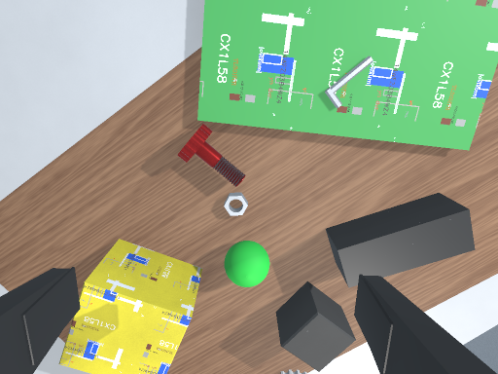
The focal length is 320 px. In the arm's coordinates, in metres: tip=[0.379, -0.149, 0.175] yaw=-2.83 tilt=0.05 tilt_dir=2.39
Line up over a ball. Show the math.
Ball: at (246, 263)
Spot straight below the gripper: (231, 181)
Error right in the picture ≈ 0.012 m
Error up in the picture ≈ -0.056 m
Picture right, in the arm's axes = (cos(yaw), sin(yaw)) = (cos(-2.83), sin(-2.83)) = (-0.952, -0.307)
Picture up, in the arm's axes = (-sin(yaw), cos(yaw)) = (0.307, -0.952)
Move = error right · picture right + error up · picture up = 0.012 · (-0.952, -0.307) + (-0.056) · (0.307, -0.952) = (-0.029, 0.050) m
Goal = tip + move = (0.379, -0.149) + (-0.029, 0.050) = (0.350, -0.099) m
Distance to move = √((-0.029)² + 0.050²) = 0.058 m
Lined up before moving (within 0.02 m)? 0.058 ≥ 0.02, so no
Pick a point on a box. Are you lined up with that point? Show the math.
Box: at (131, 313)
Spot straight below the gripper: (231, 181)
Error right in the picture ≈ -0.063 m
Error up in the picture ≈ -0.078 m
Picture right, in the arm's axes = (cos(yaw), sin(yaw)) = (cos(-2.83), sin(-2.83)) = (-0.952, -0.307)
Picture up, in the arm's axes = (-sin(yaw), cos(yaw)) = (0.307, -0.952)
Move = error right · picture right + error up · picture up = -0.063 · (-0.952, -0.307) + (-0.078) · (0.307, -0.952) = (0.036, 0.094) m
Goal = tip + move = (0.379, -0.149) + (0.036, 0.094) = (0.415, -0.055) m
Distance to move = √(0.036² + 0.094²) = 0.101 m
Lined up (within 0.02 m)? 0.101 ≥ 0.02, so no
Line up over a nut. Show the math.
Nut: at (232, 209)
Spot straight below the gripper: (231, 181)
Error right in the picture ≈ 0.001 m
Error up in the picture ≈ -0.027 m
Picture right, in the arm's axes = (cos(yaw), sin(yaw)) = (cos(-2.83), sin(-2.83)) = (-0.952, -0.307)
Picture up, in the arm's axes = (-sin(yaw), cos(yaw)) = (0.307, -0.952)
Move = error right · picture right + error up · picture up = 0.001 · (-0.952, -0.307) + (-0.027) · (0.307, -0.952) = (-0.009, 0.025) m
Goal = tip + move = (0.379, -0.149) + (-0.009, 0.025) = (0.370, -0.124) m
Distance to move = √((-0.009)² + 0.025²) = 0.027 m
Lined up before moving (within 0.02 m)? 0.027 ≥ 0.02, so no
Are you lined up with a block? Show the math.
Block: at (313, 327)
Spot straight below the gripper: (231, 181)
Error right in the picture ≈ 0.064 m
Error up in the picture ≈ -0.106 m
Picture right, in the arm's axes = (cos(yaw), sin(yaw)) = (cos(-2.83), sin(-2.83)) = (-0.952, -0.307)
Picture up, in the arm's axes = (-sin(yaw), cos(yaw)) = (0.307, -0.952)
Move = error right · picture right + error up · picture up = 0.064 · (-0.952, -0.307) + (-0.106) · (0.307, -0.952) = (-0.093, 0.081) m
Goal = tip + move = (0.379, -0.149) + (-0.093, 0.081) = (0.286, -0.068) m
Distance to move = √((-0.093)² + 0.081²) = 0.123 m
Lined up (within 0.02 m)? 0.123 ≥ 0.02, so no
